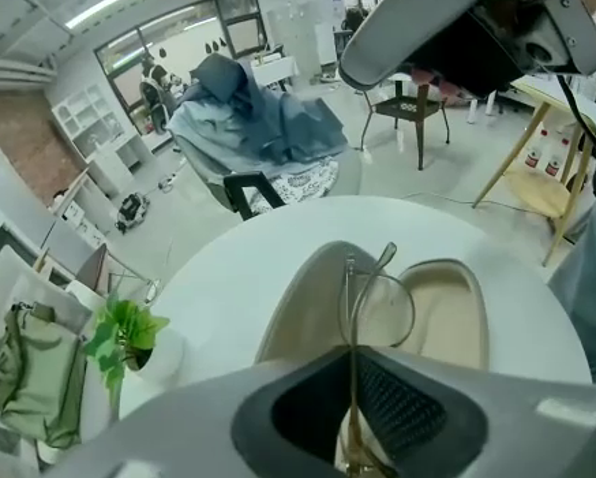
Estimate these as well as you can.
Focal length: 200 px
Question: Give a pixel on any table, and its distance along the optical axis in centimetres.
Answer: (x=217, y=295), 23 centimetres

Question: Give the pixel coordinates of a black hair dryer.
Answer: Black hair dryer not found.

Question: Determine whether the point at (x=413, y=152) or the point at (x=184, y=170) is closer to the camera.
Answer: point at (x=413, y=152)

